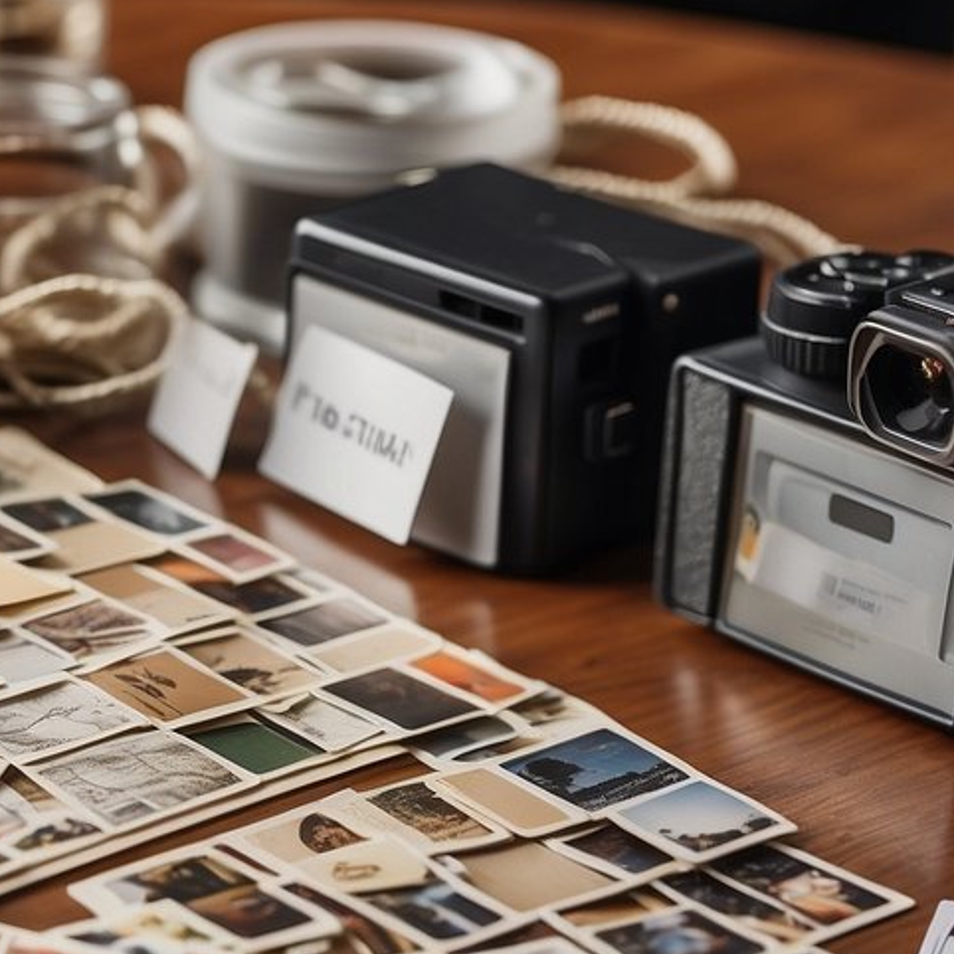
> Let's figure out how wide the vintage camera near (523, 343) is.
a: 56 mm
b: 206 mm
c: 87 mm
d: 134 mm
c
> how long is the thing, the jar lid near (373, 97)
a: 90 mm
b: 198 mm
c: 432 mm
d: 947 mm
a
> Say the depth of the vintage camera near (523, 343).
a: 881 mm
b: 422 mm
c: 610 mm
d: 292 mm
a
